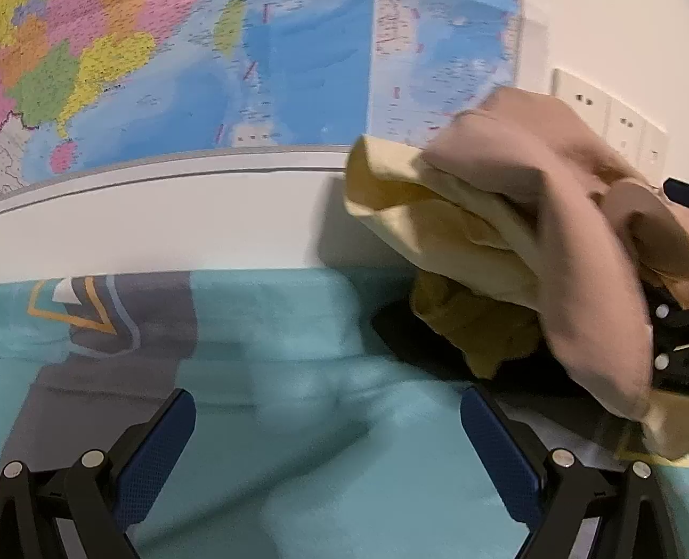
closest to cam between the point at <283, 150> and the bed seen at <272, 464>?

bed seen at <272, 464>

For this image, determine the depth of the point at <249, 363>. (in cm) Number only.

24.9

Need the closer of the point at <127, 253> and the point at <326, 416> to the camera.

point at <326, 416>

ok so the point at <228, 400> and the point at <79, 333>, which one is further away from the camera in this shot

point at <79, 333>

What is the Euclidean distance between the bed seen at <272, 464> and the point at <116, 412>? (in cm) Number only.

12.8

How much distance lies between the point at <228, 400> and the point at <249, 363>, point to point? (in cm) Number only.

3.8

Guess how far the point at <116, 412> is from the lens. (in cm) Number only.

18.9

